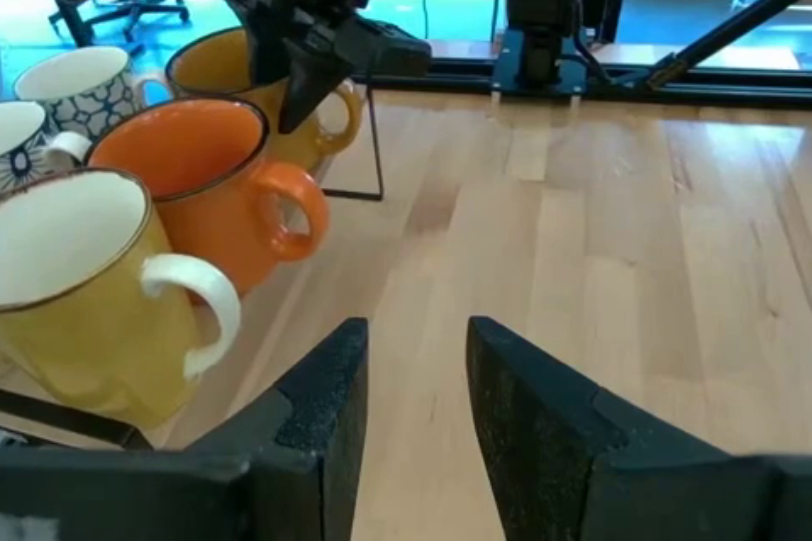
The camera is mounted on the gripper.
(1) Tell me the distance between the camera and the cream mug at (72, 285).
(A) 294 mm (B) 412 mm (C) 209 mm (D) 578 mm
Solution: C
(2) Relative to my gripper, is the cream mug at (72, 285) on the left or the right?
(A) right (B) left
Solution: B
